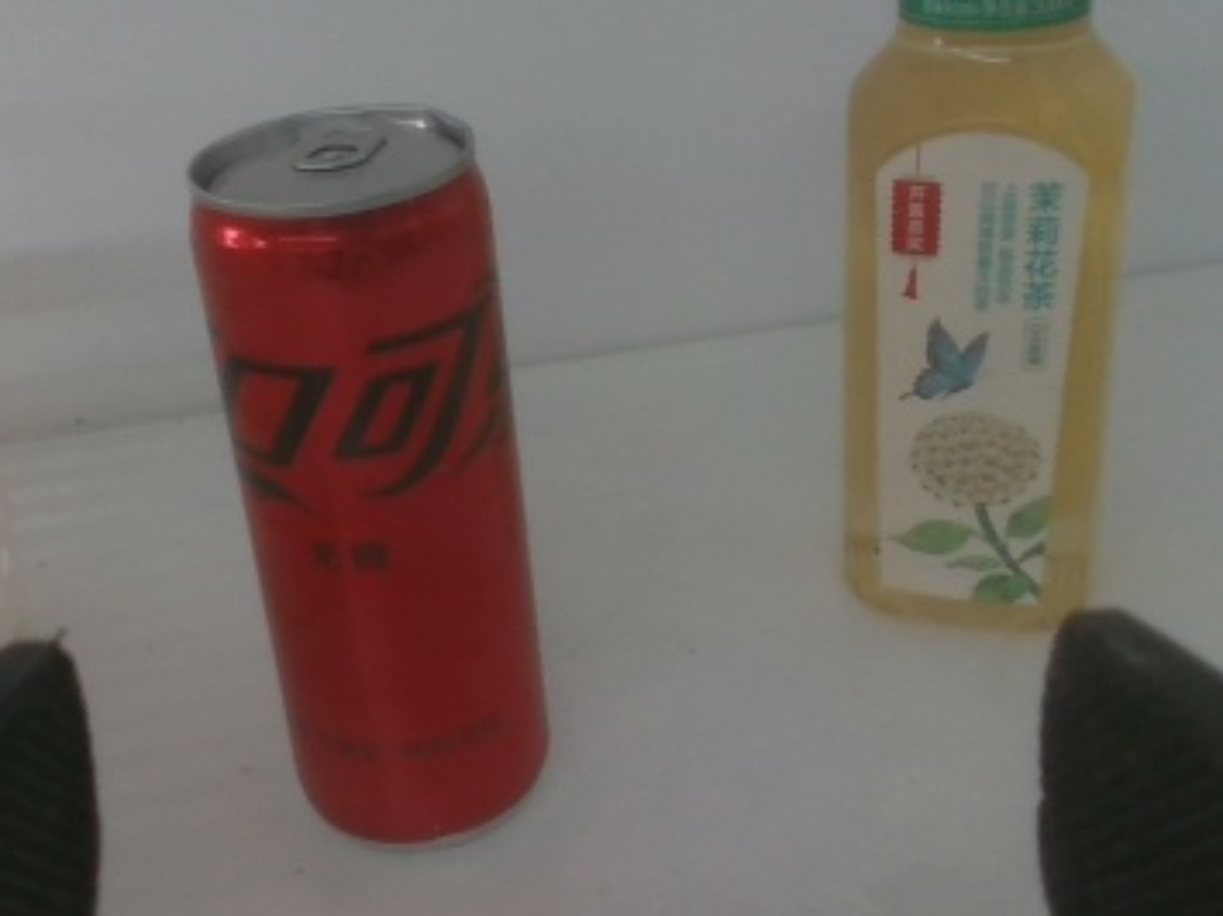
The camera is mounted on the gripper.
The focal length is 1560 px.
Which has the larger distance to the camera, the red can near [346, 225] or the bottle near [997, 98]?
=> the bottle
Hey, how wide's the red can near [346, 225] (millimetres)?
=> 52 millimetres
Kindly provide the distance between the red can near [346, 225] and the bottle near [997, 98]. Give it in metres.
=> 0.147 metres
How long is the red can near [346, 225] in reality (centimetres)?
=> 15.4 centimetres
